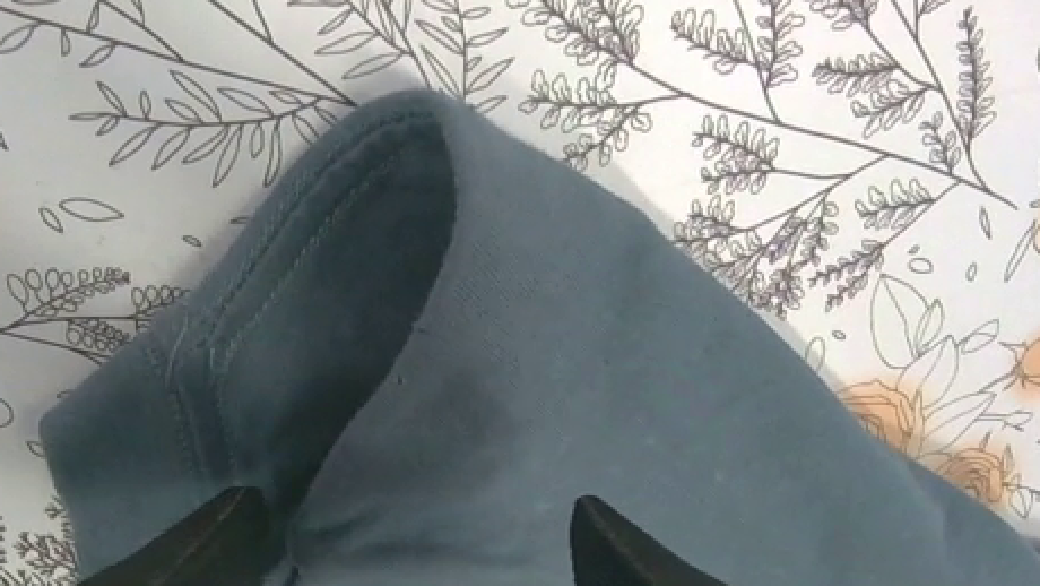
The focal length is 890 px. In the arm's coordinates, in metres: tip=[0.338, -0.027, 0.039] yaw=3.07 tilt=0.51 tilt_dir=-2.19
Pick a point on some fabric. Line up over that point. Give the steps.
Fabric: at (444, 342)
Spot straight below the gripper: (395, 485)
Offset right in the picture ≈ 0.008 m
Offset up in the picture ≈ 0.028 m
Picture right, in the arm's axes = (cos(yaw), sin(yaw)) = (cos(3.07), sin(3.07)) = (-0.997, 0.072)
Picture up, in the arm's axes = (-sin(yaw), cos(yaw)) = (-0.072, -0.997)
Move = offset right * picture right + offset up * picture up = 0.008 * (-0.997, 0.072) + 0.028 * (-0.072, -0.997) = (-0.010, -0.027) m
Goal = tip + move = (0.338, -0.027) + (-0.010, -0.027) = (0.328, -0.054) m
Length of the move = sqrt((-0.010)^2 + (-0.027)^2) = 0.029 m
Lined up before the move (within 0.02 m)? 0.029 >= 0.02, so no
